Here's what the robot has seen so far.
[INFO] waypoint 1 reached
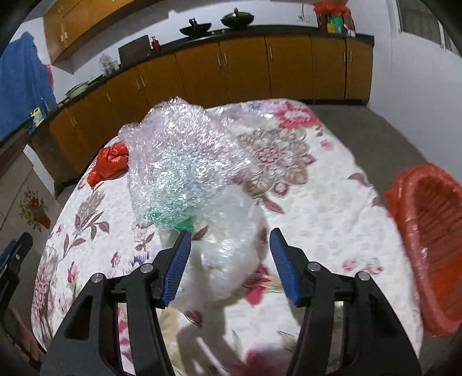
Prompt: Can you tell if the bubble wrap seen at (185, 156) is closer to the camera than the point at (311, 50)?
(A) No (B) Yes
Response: B

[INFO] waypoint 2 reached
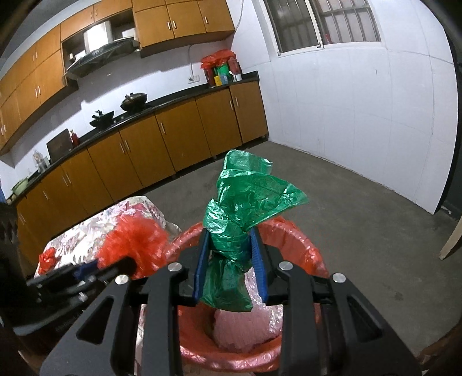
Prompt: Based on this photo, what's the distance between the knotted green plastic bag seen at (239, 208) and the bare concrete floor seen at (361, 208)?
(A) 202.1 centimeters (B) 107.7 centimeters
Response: B

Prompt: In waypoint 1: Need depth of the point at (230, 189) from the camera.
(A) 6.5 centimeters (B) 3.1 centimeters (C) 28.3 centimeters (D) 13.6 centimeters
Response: D

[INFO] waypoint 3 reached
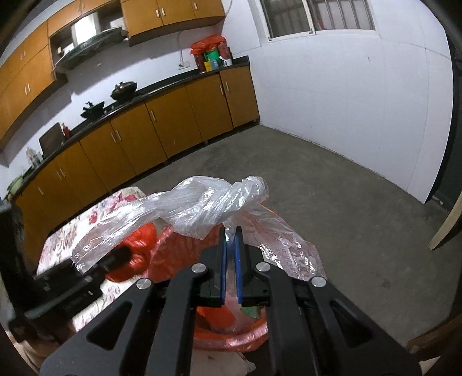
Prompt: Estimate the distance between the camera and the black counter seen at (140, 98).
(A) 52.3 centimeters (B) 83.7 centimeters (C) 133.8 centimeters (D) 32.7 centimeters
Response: C

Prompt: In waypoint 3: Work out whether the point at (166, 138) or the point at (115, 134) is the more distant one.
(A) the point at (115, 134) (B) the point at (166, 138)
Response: B

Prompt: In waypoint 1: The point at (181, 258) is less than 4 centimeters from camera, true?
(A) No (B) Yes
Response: A

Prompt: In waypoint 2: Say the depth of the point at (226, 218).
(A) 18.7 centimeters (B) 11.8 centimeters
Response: B

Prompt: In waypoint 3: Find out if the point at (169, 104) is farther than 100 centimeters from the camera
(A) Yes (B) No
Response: A

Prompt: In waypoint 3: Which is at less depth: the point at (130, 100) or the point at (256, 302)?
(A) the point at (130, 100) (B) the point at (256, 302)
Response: B

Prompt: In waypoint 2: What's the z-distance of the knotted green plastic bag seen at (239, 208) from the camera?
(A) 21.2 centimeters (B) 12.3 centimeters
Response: B

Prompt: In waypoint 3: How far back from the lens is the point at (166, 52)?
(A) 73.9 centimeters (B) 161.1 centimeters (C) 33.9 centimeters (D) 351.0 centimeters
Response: B

